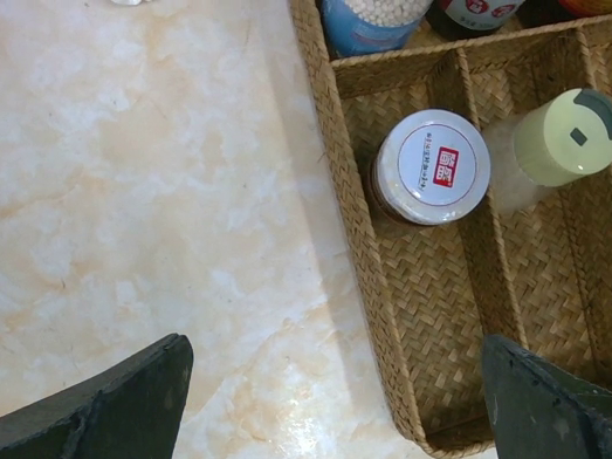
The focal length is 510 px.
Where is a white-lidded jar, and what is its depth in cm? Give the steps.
Position in the image: (430, 170)
Edge pixels: (366, 184), (488, 153)
Size in pixels = sqrt((488 - 366)^2 + (184 - 153)^2) = 126 px
True size ≈ 6.9 cm
Depth = focal length * true size / size in pixels = 510 * 6.9 / 126 = 27.9 cm
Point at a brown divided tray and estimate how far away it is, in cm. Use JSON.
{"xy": [568, 262], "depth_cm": 38.7}
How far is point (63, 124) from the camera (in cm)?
33.7
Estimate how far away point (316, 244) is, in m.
0.36
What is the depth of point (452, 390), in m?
0.37
